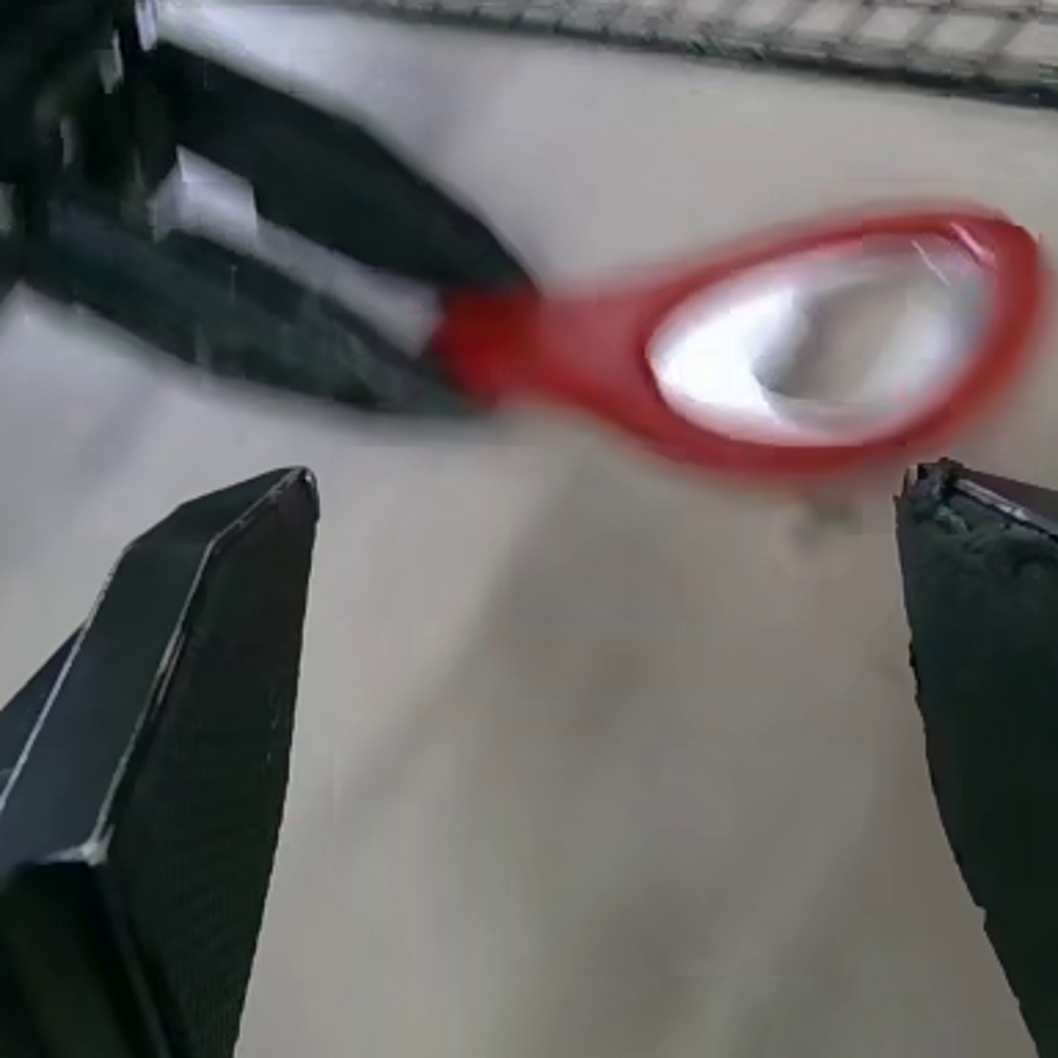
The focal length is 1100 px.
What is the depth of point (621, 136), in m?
0.190
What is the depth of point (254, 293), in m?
0.146
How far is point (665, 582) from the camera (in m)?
0.136
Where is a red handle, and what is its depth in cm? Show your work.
Position in the image: (574, 354)
Opposite edges: (557, 404), (1043, 305)
Size in the image = √((1043 − 557)² + (404 − 305)²) = 496 px
Actual size ≈ 6.3 cm
Distance = focal length × actual size ÷ size in the image = 1100 × 6.3 ÷ 496 = 14.0 cm
